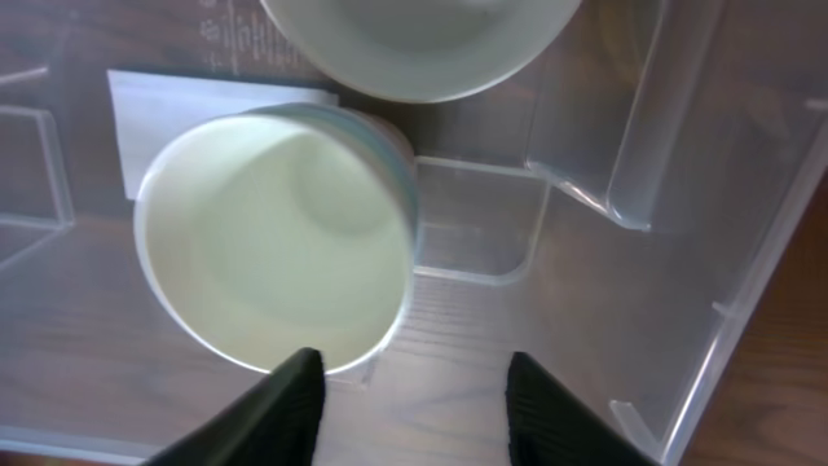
* **the white bowl located at column 415, row 51 from gripper fingertips (meters):** 0.144
